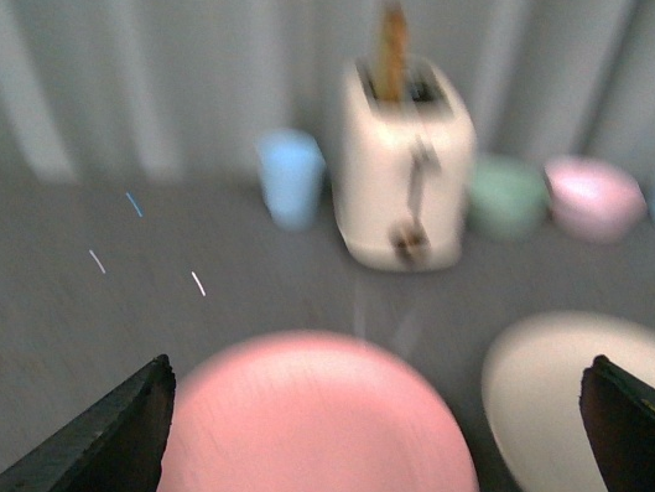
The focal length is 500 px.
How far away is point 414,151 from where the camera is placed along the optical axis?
0.477 meters

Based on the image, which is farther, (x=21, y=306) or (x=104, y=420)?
(x=21, y=306)

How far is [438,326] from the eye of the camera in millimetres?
485

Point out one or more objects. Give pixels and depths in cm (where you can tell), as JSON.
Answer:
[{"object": "beige plate", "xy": [542, 418]}, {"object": "pink plate", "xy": [320, 449], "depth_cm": 36.9}]

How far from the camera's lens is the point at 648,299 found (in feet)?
1.761

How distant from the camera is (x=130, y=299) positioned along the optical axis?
1.639ft

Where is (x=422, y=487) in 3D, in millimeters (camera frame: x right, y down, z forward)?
(69, 174, 346)

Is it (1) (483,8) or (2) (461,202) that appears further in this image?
(1) (483,8)

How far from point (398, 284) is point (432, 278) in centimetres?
4.2

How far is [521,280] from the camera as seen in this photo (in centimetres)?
54.9

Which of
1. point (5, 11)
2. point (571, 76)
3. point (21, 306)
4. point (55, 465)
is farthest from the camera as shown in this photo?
point (571, 76)

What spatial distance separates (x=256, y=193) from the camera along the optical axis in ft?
2.229

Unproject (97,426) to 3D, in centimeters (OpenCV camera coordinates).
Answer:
(-3.6, 2.8, 7.5)

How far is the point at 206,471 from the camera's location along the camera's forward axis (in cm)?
35.0

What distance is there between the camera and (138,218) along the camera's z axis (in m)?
0.619

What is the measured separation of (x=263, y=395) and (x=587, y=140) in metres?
0.609

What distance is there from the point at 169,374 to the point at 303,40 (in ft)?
2.002

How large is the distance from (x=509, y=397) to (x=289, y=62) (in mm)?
475
